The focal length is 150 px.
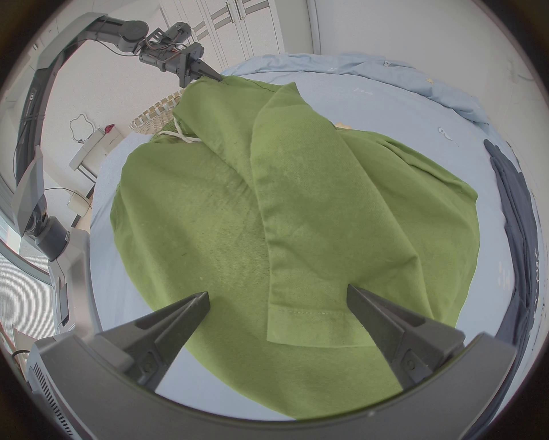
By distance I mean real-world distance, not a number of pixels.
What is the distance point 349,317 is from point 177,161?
242 mm

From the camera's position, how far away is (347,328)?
0.076m

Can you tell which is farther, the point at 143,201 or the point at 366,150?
the point at 143,201

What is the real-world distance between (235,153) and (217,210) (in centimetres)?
5.7

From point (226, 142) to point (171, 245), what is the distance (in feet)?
0.366

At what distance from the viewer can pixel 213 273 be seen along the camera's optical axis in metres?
0.102

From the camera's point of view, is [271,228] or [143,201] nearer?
[271,228]

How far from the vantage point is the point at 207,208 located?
0.135 metres

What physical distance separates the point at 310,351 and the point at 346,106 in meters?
0.351

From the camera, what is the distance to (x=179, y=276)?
0.300ft

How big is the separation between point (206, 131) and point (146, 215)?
0.388ft

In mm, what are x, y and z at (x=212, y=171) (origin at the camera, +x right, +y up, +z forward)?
(-70, 56, 155)

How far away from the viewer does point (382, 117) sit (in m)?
0.191

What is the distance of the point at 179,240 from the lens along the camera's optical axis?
0.370 feet

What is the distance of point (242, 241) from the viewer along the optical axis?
0.117 meters

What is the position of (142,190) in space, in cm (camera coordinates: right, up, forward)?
(-16.5, 3.8, 14.6)

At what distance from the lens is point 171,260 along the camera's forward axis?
98mm

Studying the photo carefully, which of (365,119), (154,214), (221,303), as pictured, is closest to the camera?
(221,303)

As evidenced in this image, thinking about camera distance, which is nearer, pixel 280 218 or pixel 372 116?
pixel 280 218

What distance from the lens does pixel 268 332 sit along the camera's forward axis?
0.082m

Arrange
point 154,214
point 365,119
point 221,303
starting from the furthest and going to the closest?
1. point 365,119
2. point 154,214
3. point 221,303

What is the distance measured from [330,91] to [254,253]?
15.66 inches

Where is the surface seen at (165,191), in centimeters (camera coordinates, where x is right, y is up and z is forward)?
(-12.4, 3.4, 14.5)
